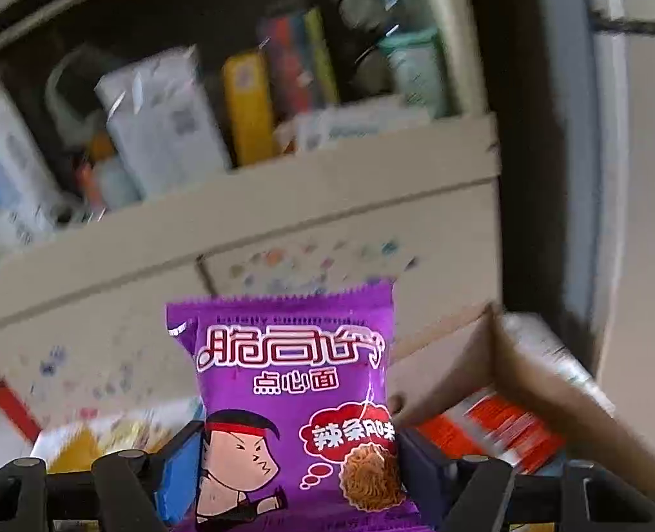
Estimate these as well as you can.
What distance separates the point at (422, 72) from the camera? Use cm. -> About 39.4 centimetres.
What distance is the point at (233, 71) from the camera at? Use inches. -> About 14.5 inches.
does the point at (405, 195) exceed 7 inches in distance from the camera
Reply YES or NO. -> YES.
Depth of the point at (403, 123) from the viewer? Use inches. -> About 15.3 inches.
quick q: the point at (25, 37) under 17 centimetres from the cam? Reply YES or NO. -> NO.
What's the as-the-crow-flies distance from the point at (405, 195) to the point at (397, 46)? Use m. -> About 0.136 metres.
